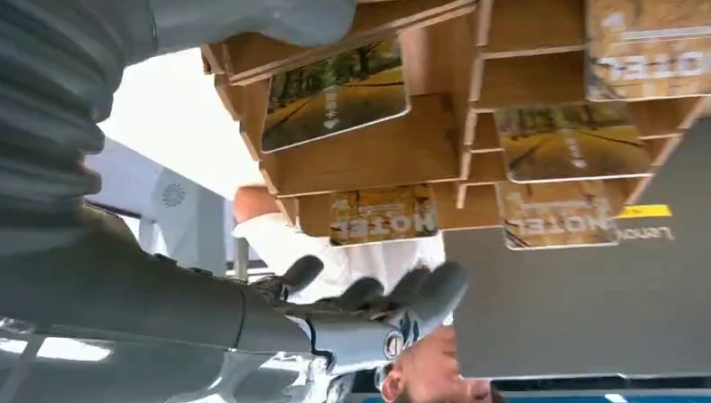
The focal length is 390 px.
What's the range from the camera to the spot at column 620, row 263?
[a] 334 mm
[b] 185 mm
[a] 334 mm
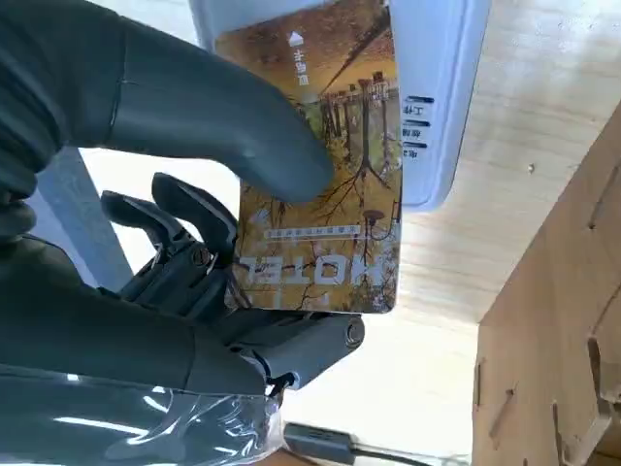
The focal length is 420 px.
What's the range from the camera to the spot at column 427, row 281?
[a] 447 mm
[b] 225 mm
[b] 225 mm
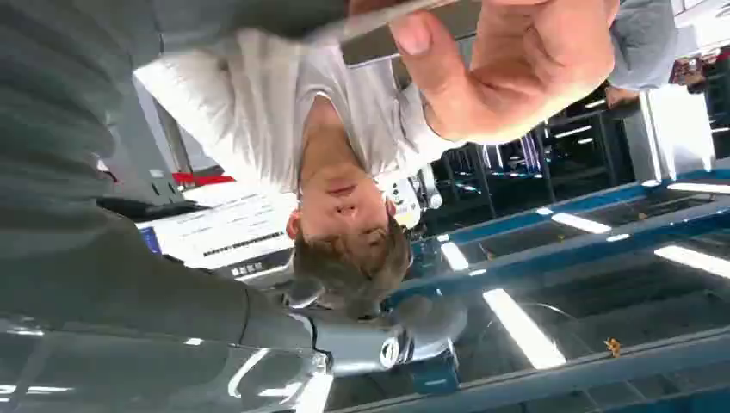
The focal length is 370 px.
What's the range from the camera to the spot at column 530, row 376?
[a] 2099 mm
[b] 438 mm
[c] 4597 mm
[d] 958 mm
[a] 2099 mm
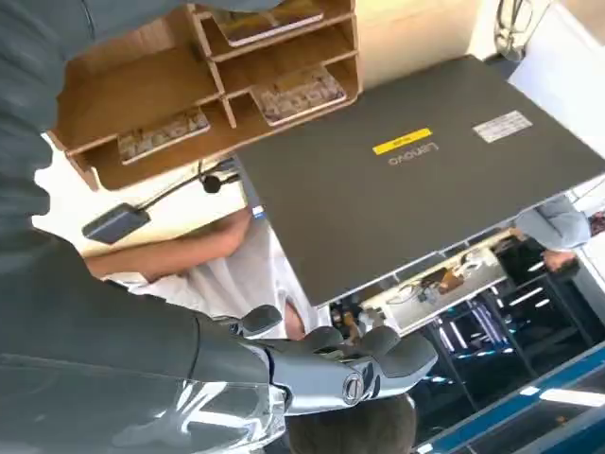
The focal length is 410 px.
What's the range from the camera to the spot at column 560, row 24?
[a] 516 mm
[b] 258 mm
[a] 516 mm
